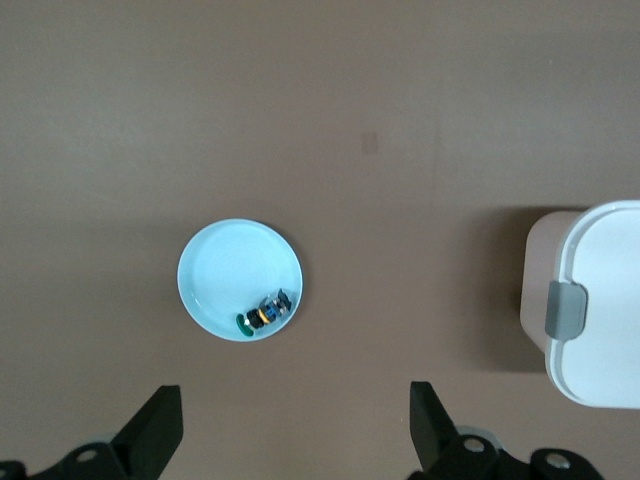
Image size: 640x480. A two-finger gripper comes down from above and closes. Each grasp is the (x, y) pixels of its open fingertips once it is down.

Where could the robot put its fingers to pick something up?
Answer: [[257, 295], [291, 325]]

